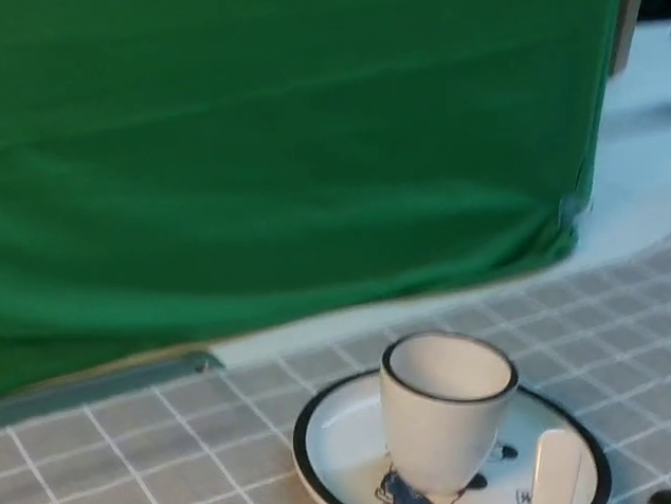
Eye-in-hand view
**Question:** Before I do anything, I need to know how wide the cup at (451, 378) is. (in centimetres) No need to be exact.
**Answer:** 7 centimetres

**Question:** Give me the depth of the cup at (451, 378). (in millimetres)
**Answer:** 561 millimetres

